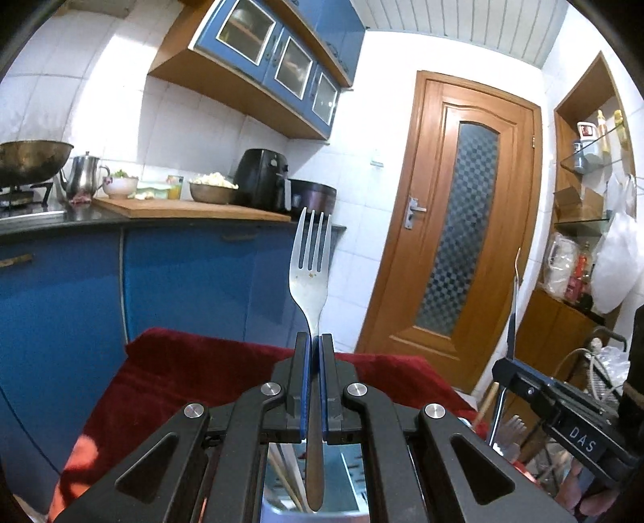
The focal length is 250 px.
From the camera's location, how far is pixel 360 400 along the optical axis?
0.073 metres

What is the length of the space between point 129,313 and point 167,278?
130 millimetres

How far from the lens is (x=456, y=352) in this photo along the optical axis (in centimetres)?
129.7

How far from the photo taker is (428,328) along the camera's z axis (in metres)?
1.372

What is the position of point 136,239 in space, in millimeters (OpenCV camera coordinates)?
(-370, -75, 410)

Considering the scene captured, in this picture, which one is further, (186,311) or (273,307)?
(273,307)

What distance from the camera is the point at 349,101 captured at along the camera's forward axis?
1.320 metres

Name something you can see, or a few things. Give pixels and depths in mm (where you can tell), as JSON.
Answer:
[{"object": "steel fork", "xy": [313, 265], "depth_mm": 146}, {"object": "red flowered cloth", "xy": [181, 370], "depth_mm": 310}, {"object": "peeler", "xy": [515, 302]}, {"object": "wooden door", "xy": [455, 241], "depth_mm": 1237}, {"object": "black air fryer", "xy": [262, 181], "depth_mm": 1011}]

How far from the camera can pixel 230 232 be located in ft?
2.203

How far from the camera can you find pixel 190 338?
15.54 inches

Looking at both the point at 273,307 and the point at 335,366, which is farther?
the point at 273,307

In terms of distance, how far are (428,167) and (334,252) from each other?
2.528ft

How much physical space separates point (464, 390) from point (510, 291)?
69.5 centimetres

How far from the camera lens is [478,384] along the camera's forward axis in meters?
1.239

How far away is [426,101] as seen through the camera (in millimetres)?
1133

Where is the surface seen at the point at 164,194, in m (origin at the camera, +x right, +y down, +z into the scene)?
(-0.580, -0.310, 0.783)

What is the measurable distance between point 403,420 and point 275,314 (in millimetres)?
1038

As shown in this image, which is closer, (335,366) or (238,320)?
(335,366)
